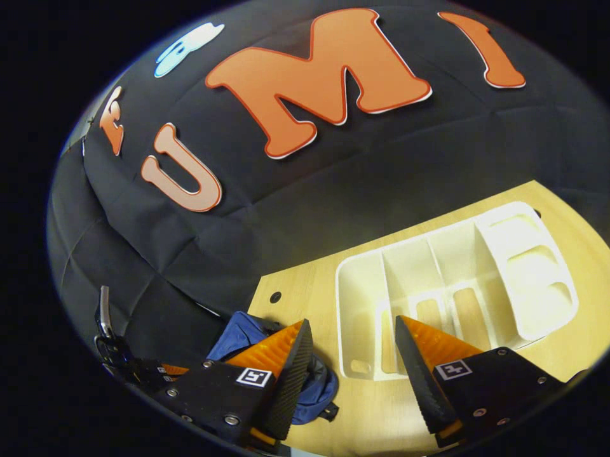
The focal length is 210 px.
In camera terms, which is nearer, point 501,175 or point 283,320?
point 501,175

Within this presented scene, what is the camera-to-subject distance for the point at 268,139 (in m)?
0.363

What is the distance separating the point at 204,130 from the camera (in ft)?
1.191

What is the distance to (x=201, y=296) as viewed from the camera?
806 millimetres

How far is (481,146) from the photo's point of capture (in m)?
0.270

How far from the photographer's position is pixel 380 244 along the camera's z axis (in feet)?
1.795

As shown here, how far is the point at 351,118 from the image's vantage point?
30.4 cm

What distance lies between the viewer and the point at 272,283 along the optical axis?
0.761 meters

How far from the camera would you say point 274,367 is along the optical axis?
3.15 inches

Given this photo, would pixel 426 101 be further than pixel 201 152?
No

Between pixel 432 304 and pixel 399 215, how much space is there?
26.6 centimetres

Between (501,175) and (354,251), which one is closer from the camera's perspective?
(501,175)

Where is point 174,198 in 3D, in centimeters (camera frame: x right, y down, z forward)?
(-43.1, -10.8, 55.7)

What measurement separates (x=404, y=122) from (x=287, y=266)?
64.1 centimetres

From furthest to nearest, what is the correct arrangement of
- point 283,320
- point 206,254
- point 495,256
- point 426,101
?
point 206,254
point 283,320
point 426,101
point 495,256

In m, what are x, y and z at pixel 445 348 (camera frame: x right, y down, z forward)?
(0.070, 0.073, 0.069)

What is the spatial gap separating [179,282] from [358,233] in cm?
78.5

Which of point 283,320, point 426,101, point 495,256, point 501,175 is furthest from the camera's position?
point 283,320

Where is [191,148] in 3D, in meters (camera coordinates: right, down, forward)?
(-0.284, -0.215, 0.400)

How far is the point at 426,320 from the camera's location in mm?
304

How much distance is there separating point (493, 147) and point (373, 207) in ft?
1.114

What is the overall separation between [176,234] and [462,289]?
2.987 feet

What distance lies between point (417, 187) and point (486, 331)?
0.374m
